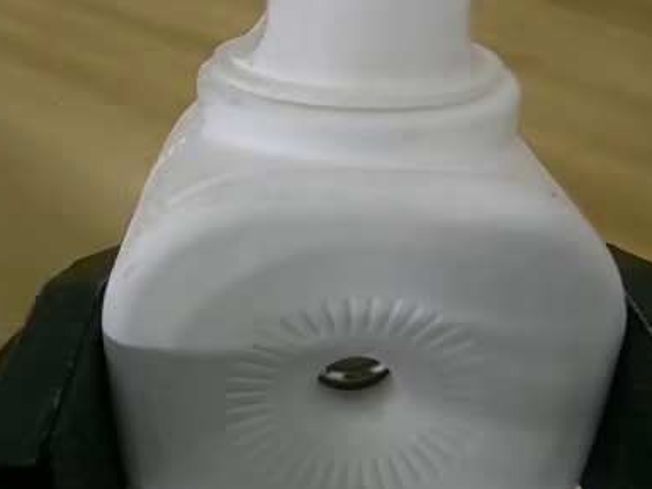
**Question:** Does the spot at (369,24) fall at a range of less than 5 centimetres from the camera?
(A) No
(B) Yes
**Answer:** (A) No

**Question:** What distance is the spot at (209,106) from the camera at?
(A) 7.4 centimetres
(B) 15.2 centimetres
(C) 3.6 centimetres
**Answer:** (A) 7.4 centimetres

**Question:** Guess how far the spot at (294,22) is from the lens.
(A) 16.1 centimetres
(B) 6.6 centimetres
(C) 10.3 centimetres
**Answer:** (B) 6.6 centimetres

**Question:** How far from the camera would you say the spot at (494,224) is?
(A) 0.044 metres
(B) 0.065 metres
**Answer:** (B) 0.065 metres

